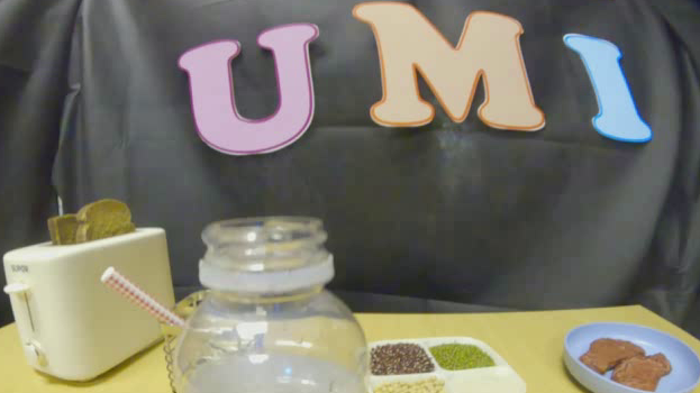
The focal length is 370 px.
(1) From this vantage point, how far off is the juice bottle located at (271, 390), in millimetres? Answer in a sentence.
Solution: In camera coordinates, the juice bottle located at (271, 390) has a depth of 86 mm.
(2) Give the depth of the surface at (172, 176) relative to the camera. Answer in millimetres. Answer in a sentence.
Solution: The surface at (172, 176) lies at roughly 717 mm from the camera.
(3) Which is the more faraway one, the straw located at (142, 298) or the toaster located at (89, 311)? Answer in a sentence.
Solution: Comparing how far the straw located at (142, 298) and the toaster located at (89, 311) are from the camera, the farther is the toaster.
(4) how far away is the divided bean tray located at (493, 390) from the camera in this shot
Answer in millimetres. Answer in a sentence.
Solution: The depth of the divided bean tray located at (493, 390) is 258 mm.
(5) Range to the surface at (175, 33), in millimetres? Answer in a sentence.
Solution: Along the camera's viewing axis, the surface at (175, 33) is 723 mm out.
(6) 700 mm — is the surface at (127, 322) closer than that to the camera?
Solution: yep
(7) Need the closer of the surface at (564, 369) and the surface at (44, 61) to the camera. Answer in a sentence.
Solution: When the surface at (564, 369) and the surface at (44, 61) are compared by distance to the camera, the closer is the surface at (564, 369).
